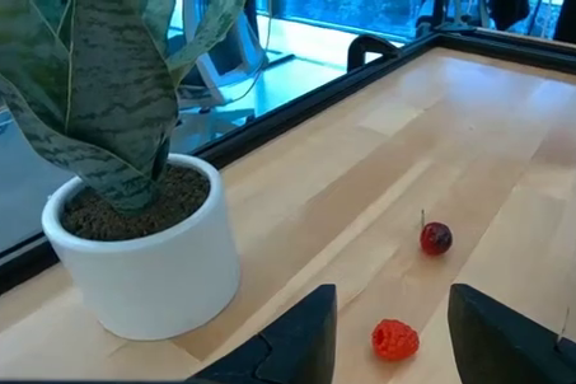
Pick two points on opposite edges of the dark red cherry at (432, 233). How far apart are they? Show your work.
True span ≈ 2.3 cm
Opposite edges: (420, 233), (452, 233)
Span in the image = 452 - 420 = 32 px
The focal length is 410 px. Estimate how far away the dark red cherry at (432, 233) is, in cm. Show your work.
Distance from the camera = focal length * true span / span in the image = 410 * 2.3 / 32 = 29.5 cm
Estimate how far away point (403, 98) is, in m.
0.526
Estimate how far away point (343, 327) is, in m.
0.251
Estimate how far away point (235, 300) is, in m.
0.265
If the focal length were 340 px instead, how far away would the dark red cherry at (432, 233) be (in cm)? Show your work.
Distance from the camera = focal length * true span / span in the image = 340 * 2.3 / 32 = 24.4 cm
